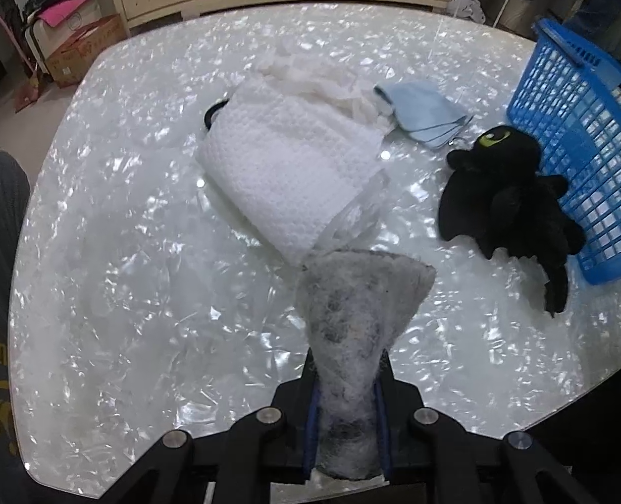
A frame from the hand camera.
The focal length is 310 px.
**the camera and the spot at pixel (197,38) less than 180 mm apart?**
no

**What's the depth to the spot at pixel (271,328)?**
roughly 19.0 cm

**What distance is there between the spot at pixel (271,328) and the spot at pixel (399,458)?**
roughly 13.9 cm

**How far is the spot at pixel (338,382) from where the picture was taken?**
roughly 8.8 cm

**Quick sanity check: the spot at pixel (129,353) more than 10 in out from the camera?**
no

